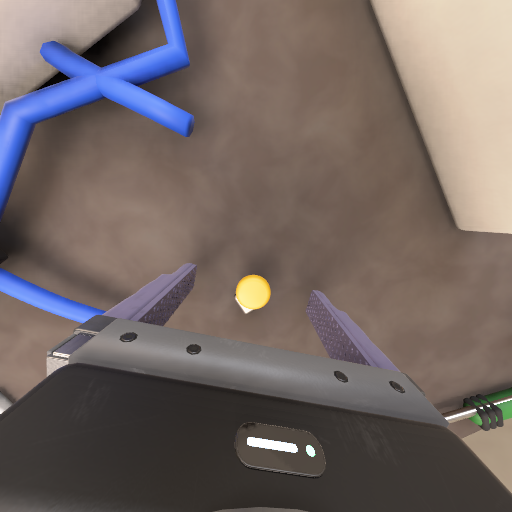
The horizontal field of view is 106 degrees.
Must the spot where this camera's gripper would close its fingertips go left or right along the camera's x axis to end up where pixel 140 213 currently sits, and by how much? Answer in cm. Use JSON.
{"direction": "left", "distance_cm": 11.1}

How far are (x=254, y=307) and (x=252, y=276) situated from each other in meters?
0.029

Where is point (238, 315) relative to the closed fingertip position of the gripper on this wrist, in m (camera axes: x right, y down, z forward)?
(-0.017, 0.035, 0.029)

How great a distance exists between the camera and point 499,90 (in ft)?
0.386

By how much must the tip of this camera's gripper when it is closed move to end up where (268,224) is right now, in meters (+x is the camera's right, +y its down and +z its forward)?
(0.015, -0.063, 0.010)

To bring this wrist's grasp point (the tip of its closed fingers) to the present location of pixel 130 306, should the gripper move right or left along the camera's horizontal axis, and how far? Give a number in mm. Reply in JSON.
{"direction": "left", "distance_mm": 58}

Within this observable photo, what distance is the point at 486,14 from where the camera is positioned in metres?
0.107

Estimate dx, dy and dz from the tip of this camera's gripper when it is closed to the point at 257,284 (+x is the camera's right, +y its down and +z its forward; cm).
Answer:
(0.4, -0.6, -1.4)

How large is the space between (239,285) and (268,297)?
0.093 ft

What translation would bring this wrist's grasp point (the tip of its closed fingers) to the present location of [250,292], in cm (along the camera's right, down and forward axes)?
(-0.2, 0.1, -1.2)

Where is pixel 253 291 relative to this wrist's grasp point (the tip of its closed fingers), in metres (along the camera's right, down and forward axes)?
(0.001, 0.000, -0.012)

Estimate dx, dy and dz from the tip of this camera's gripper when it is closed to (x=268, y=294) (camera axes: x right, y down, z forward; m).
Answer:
(0.014, 0.003, -0.011)

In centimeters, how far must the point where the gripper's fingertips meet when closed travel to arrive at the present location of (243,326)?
5.9

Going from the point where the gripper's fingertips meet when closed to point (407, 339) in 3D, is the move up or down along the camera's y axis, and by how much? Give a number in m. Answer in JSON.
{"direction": "down", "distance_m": 0.066}

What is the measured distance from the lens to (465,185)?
6.45 inches

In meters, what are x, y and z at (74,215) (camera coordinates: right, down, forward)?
(-0.177, -0.040, 0.187)

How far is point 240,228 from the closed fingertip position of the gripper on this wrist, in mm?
61

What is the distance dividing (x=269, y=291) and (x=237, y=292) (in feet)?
0.095

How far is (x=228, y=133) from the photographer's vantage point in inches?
6.89

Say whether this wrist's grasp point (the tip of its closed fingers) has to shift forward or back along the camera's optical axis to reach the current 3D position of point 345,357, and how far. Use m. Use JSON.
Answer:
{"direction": "back", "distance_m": 0.070}
